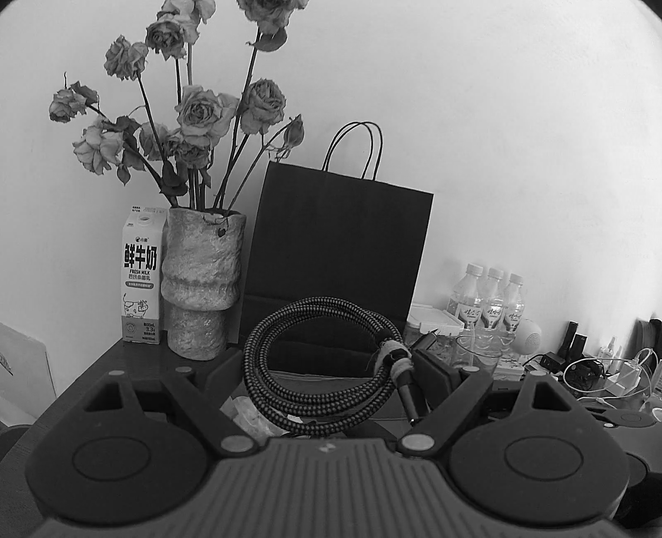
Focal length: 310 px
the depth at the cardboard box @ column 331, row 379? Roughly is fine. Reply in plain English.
About 37 cm from the camera.
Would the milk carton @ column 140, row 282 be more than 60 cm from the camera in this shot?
no
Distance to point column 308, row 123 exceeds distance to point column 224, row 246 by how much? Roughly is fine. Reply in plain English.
7 cm behind.
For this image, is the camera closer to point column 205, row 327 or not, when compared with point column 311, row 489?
no
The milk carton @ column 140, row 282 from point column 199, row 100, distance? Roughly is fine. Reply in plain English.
Somewhere around 30 cm.
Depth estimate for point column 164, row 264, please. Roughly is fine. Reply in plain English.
It's about 43 cm away.
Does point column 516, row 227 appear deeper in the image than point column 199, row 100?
yes
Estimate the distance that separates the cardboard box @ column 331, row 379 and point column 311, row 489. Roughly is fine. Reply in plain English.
Estimated: 34 cm.
